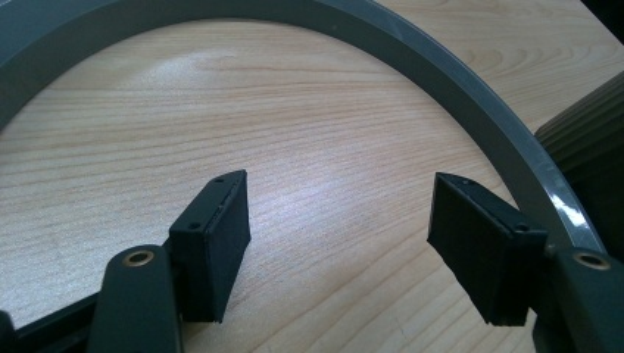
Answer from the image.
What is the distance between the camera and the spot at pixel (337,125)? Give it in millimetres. 148 mm or so.
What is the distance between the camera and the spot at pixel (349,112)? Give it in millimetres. 155 mm or so.
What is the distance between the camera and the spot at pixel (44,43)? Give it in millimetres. 88 mm or so.
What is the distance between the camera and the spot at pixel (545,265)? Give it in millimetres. 64 mm or so.
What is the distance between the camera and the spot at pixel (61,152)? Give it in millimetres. 95 mm or so.
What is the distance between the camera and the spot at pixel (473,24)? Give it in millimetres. 273 mm or so.
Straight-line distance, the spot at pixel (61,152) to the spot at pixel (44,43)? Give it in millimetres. About 31 mm.
